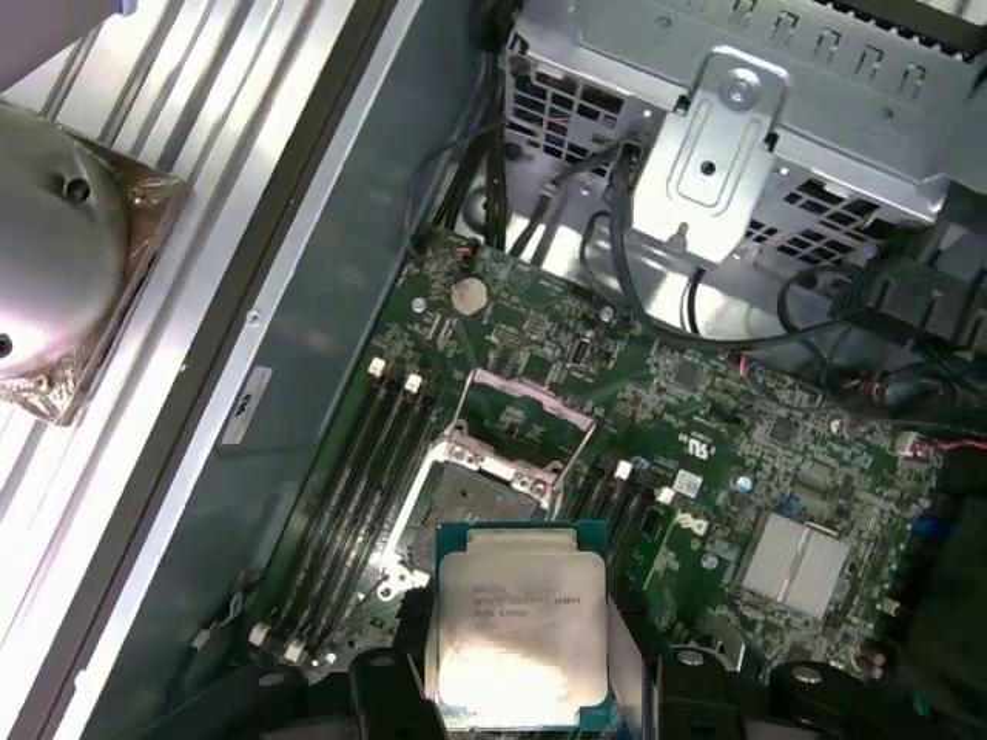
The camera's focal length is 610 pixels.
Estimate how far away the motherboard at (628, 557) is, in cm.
31.4
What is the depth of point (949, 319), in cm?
25.1
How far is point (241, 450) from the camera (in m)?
0.231
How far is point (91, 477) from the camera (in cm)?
35.3
